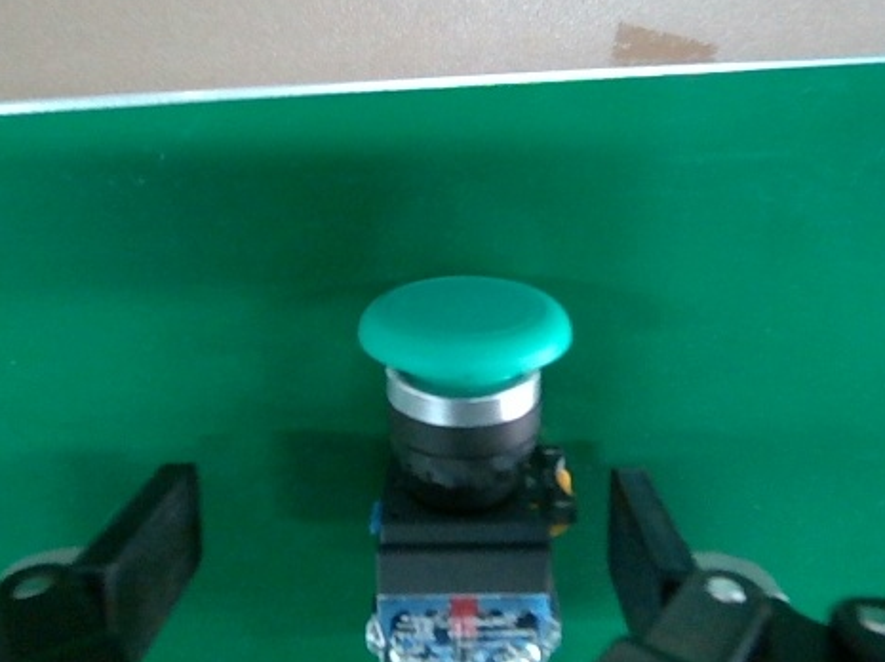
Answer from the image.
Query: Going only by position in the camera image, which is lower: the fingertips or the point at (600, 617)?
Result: In the camera image, the point at (600, 617) appears lower than the fingertips.
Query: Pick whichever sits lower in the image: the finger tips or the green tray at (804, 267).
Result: The finger tips are lower in the image.
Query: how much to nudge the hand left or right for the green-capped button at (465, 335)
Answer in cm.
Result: Best guess: 1.2 cm right.
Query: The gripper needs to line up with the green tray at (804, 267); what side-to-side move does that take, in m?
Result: Best guess: 0.080 m right.
